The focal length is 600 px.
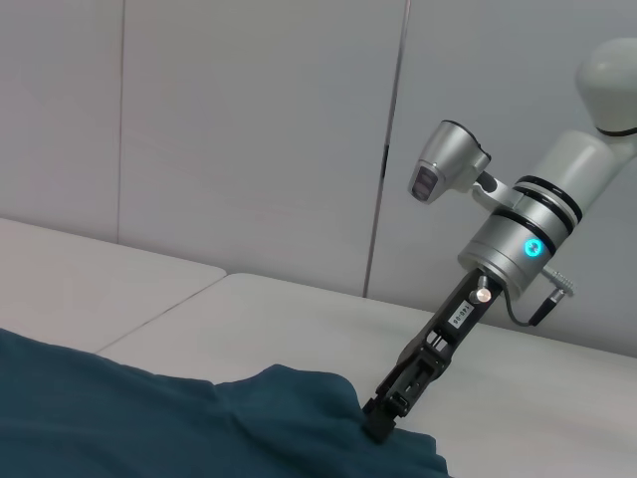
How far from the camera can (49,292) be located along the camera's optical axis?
27.61 inches

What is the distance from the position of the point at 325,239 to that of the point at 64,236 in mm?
402

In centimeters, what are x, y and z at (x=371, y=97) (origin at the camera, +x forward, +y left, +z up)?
(74.5, -7.3, 17.9)

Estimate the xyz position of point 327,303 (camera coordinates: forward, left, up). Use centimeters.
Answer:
(76.6, -2.0, -7.7)

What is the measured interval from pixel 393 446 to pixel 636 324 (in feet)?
1.373

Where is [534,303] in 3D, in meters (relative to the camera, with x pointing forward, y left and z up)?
(0.746, -0.272, -0.074)

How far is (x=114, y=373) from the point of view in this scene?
52.1cm

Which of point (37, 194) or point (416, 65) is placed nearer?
point (416, 65)

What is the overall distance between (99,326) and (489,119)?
0.490 meters

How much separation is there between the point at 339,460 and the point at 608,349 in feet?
1.472

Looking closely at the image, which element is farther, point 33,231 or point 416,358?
point 33,231

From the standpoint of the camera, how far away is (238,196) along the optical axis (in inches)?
32.80

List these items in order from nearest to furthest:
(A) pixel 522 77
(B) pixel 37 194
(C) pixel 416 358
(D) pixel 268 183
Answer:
(C) pixel 416 358, (A) pixel 522 77, (D) pixel 268 183, (B) pixel 37 194

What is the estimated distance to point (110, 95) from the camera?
0.855 metres

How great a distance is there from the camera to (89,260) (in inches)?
32.30

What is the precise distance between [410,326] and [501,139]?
243 mm

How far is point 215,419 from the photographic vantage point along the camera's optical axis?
0.470 m

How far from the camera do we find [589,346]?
0.734 meters

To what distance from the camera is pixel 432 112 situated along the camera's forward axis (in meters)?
0.727

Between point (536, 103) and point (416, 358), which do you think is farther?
point (536, 103)

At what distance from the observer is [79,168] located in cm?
90.0

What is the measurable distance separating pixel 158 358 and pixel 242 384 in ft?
0.321

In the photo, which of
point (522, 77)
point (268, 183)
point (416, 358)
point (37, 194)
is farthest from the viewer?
point (37, 194)
